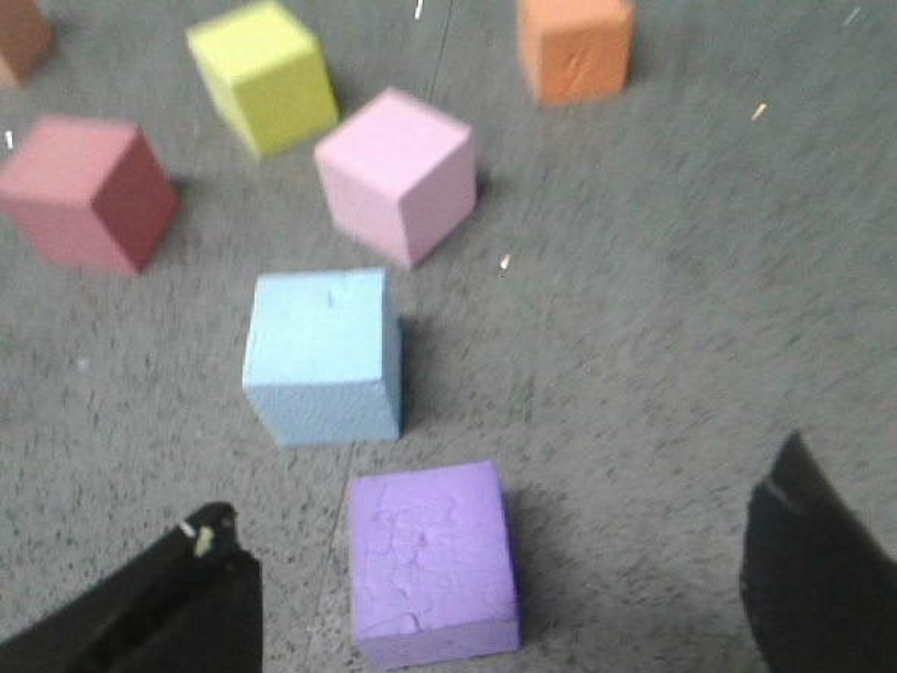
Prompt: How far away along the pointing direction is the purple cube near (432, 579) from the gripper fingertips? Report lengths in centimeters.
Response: 12.5 cm

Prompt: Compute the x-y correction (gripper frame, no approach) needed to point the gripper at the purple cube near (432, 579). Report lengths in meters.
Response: left by 0.021 m and down by 0.103 m

